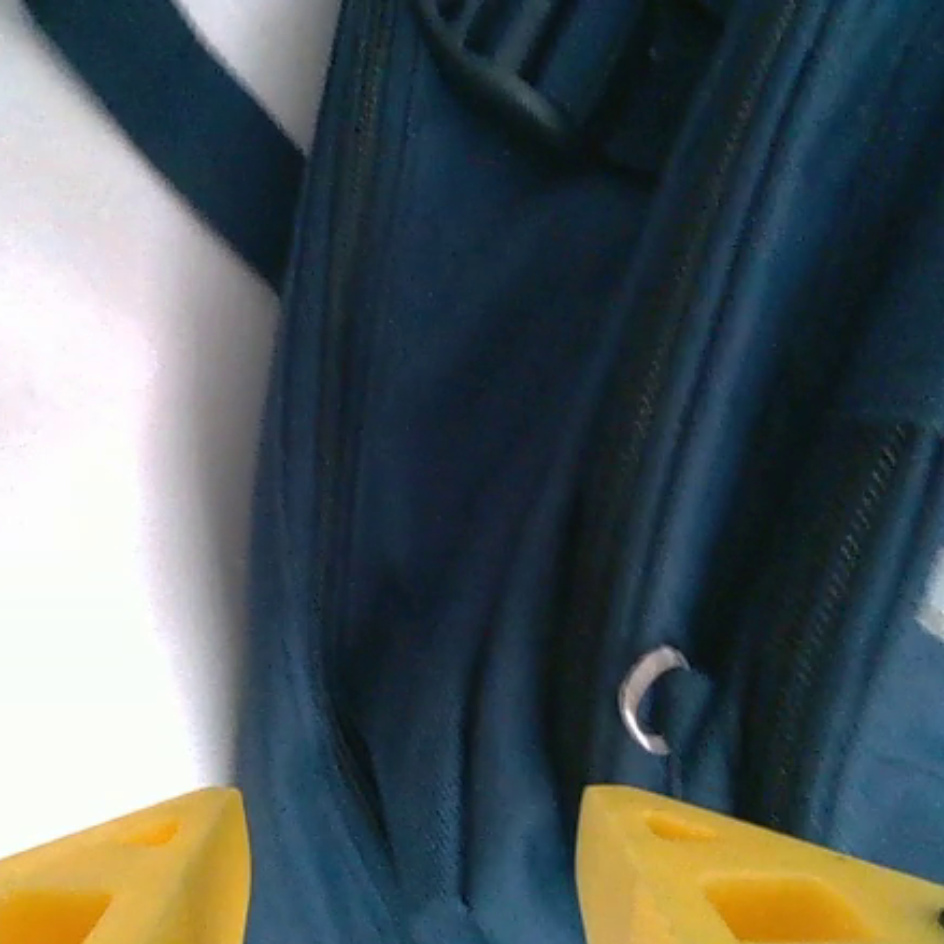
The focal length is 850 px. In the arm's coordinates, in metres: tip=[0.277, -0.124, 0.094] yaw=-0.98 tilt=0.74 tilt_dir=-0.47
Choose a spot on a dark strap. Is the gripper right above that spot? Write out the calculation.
Dark strap: pixel (173, 130)
Where the gripper would land: (146, 671)
Gap right in the image ≈ 0.005 m
Gap up in the image ≈ 0.094 m
Image right, in the arm's axes = (cos(yaw), sin(yaw)) = (cos(-0.98), sin(-0.98)) = (0.557, -0.830)
Image up, in the arm's axes = (-sin(yaw), cos(yaw)) = (0.830, 0.557)
Move = gap right × image right + gap up × image up = 0.005 × (0.557, -0.830) + 0.094 × (0.830, 0.557) = (0.081, 0.048) m
New position = tip + move = (0.277, -0.124) + (0.081, 0.048) = (0.358, -0.076) m
Length of the move = √(0.081² + 0.048²) = 0.094 m
Lined up (within 0.02 m)? 0.094 ≥ 0.02, so no
